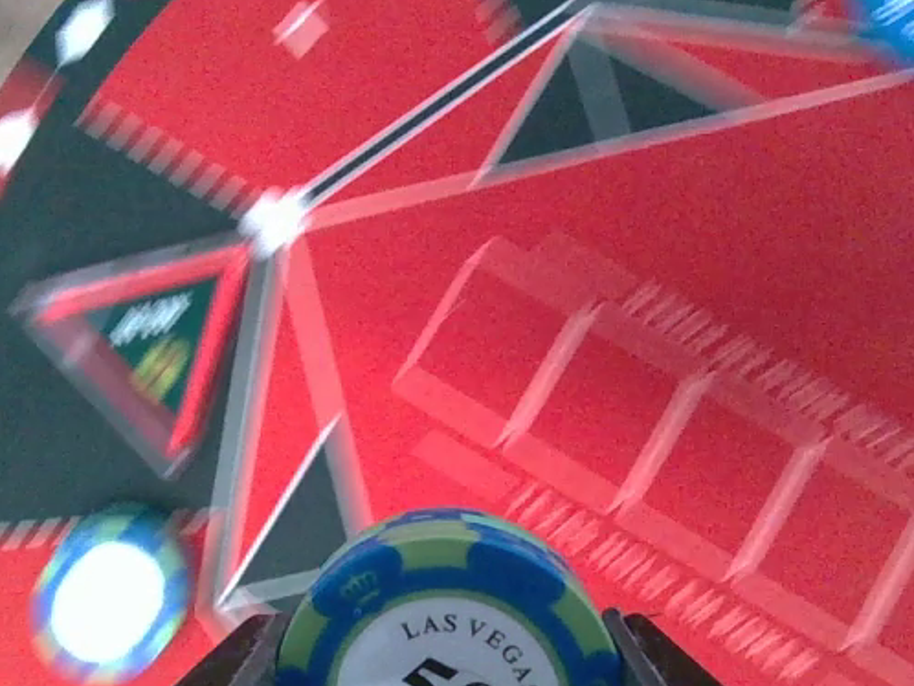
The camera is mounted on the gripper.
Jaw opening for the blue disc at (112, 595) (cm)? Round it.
approx. 4 centimeters
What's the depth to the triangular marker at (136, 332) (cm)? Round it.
approx. 21 centimeters
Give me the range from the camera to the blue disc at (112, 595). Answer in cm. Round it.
approx. 19 centimeters
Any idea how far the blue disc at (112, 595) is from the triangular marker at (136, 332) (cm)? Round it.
approx. 7 centimeters
